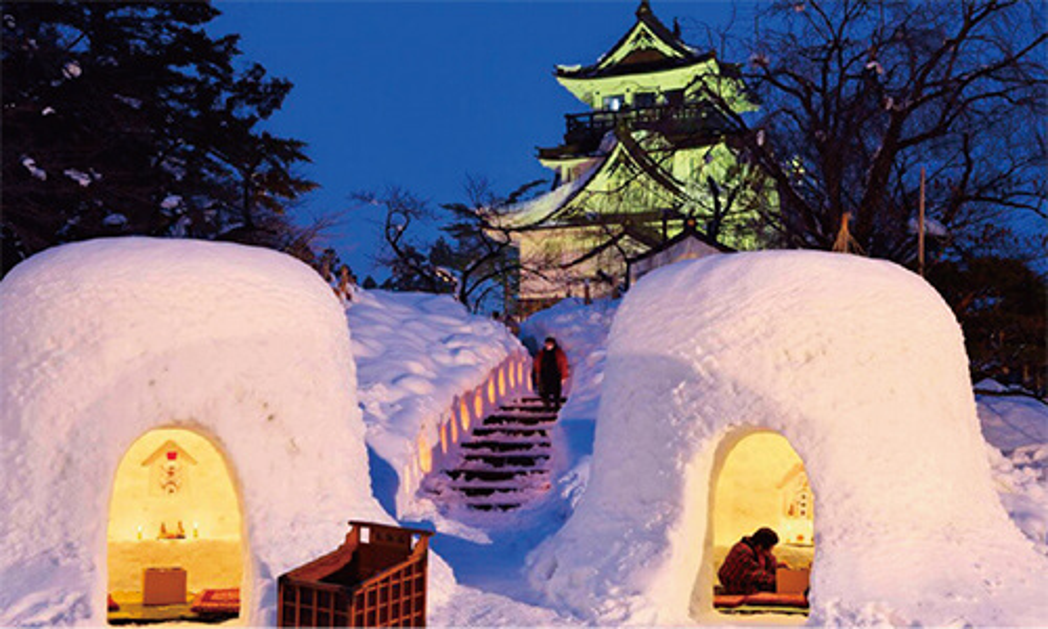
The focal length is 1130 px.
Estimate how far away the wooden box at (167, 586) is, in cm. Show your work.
Edge pixels: (142, 586), (187, 586)
Physical size ≈ 34.6 cm
Apparent size = 187 - 142 = 45 px
Depth = focal length · physical size / apparent size = 1130 · 34.6 / 45 = 868.8 cm
